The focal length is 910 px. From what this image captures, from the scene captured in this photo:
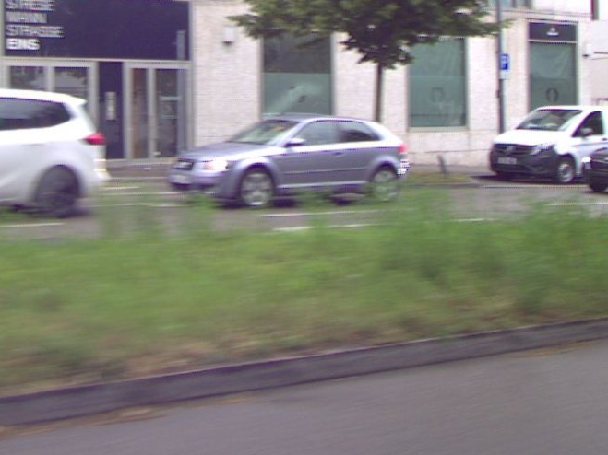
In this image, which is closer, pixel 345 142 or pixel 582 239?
pixel 582 239

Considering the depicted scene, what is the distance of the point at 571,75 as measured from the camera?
34140mm

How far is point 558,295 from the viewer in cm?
737

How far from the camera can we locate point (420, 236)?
7.55 metres

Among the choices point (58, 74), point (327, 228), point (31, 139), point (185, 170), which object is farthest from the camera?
point (58, 74)

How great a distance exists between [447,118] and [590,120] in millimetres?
8124

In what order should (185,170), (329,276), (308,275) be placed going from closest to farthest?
(308,275) < (329,276) < (185,170)

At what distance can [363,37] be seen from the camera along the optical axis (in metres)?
21.6

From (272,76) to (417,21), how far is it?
2457cm

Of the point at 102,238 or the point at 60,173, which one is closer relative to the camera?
the point at 102,238

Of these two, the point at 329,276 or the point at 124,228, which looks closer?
the point at 329,276

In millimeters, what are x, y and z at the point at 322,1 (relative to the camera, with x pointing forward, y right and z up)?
(18157, 359, 4369)

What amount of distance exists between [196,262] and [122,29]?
17.6 meters

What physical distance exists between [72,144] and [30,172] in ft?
2.31

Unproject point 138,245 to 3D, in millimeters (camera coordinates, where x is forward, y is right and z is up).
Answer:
(7138, -1314, -139)

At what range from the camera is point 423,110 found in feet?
97.9

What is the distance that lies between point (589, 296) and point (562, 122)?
1565 cm

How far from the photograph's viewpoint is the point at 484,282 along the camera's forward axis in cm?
734

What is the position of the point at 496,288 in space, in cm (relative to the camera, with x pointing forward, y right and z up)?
(732, 144, -43)

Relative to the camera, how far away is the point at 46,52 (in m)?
21.7

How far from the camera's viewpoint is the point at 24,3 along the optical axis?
2132 cm

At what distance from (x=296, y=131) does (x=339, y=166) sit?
99 cm

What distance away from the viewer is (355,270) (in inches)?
275
